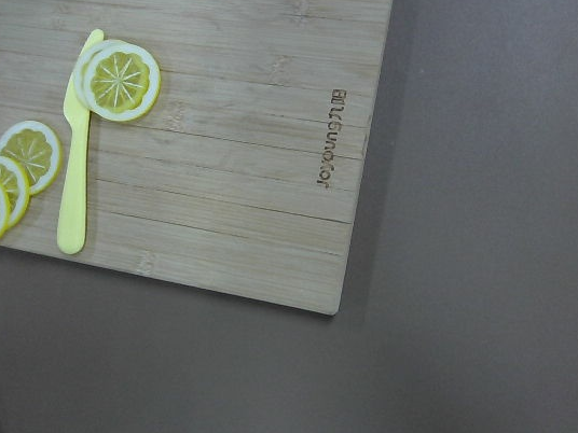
1. Can you tell me which is farther away, pixel x=44, y=292 or pixel x=353, y=134?
pixel x=44, y=292
2. Please tell me the depth of pixel x=393, y=270 as seen from the camera. I need it in inches.
13.6 inches
3. Distance, pixel x=215, y=400 to pixel x=353, y=134? I need it in inches.
8.5 inches
4. What is the distance between pixel x=138, y=220 and pixel x=284, y=24, measured point to point? I need it in inches.
7.0 inches
5. From this vantage point, how far off is pixel x=138, y=220? I need it in inches.
14.6 inches
6. Tell me the distance between the camera and pixel x=233, y=334. I need it in inches.
14.4 inches
